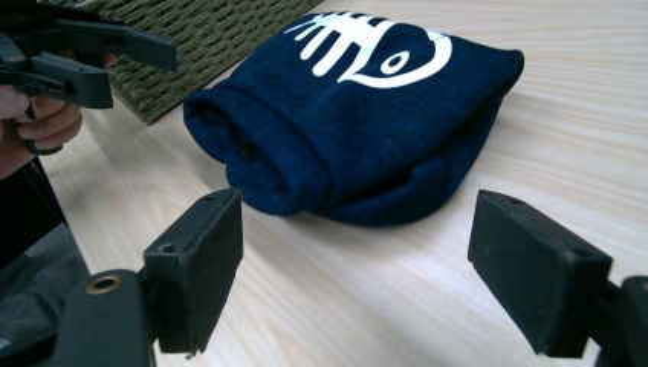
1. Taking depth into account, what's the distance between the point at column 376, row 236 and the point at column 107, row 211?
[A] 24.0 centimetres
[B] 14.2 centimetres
A
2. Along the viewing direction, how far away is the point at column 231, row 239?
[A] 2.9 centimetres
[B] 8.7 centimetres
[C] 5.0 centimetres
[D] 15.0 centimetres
B
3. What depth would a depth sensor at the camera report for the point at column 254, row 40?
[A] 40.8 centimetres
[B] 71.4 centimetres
A
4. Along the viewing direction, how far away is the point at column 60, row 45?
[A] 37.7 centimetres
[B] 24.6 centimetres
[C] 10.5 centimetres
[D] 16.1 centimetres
B
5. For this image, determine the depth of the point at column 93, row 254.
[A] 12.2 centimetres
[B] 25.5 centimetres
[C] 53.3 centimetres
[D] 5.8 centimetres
B
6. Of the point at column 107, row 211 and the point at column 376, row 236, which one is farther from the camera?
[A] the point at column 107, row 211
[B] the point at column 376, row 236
A
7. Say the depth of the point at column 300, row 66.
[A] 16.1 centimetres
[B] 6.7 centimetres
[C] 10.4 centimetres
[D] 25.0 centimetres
D
